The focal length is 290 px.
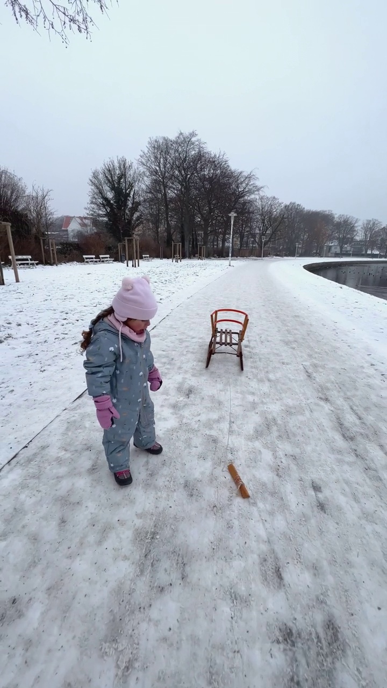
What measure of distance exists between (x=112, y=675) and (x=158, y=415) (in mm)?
2103

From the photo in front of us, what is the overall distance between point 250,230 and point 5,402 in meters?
62.4

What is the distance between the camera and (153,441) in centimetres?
271

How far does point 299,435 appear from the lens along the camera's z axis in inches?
121

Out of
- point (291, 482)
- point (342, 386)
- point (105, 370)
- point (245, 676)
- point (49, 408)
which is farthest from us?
point (342, 386)

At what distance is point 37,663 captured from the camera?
1414mm

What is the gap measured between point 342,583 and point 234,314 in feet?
21.4

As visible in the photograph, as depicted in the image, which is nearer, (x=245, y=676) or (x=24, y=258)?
(x=245, y=676)

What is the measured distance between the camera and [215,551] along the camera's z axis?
1937 mm

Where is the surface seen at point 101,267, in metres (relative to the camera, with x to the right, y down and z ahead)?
(-6.71, -5.61, 21.59)

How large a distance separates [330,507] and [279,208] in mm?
72485

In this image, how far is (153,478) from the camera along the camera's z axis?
2.48 meters

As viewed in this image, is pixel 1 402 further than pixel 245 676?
Yes

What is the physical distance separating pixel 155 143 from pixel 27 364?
4417cm

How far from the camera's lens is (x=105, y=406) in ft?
6.75

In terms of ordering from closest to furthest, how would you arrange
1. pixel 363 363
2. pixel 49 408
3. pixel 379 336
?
pixel 49 408
pixel 363 363
pixel 379 336

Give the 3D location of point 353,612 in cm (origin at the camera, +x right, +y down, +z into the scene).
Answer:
(90, 151, 166)

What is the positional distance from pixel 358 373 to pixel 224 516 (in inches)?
132

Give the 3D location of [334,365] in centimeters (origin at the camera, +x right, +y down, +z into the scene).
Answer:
(228, 35, 477)

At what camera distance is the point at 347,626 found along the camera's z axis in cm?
160

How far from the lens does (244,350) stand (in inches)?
213

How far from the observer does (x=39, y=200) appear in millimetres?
25578

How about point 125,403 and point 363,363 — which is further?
point 363,363
